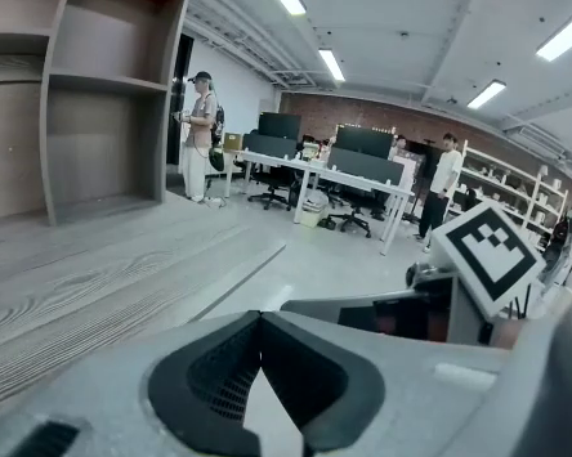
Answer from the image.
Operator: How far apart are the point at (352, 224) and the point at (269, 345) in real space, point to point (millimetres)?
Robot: I get 3185 mm.
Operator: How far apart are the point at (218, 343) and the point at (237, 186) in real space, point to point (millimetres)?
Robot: I get 3974 mm.
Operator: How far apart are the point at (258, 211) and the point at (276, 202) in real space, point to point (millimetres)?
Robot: I get 652 mm.
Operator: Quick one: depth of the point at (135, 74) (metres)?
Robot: Somewhere near 0.312 m.
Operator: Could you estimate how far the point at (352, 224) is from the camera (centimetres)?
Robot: It's roughly 308.8 cm from the lens.
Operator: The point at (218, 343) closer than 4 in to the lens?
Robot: yes
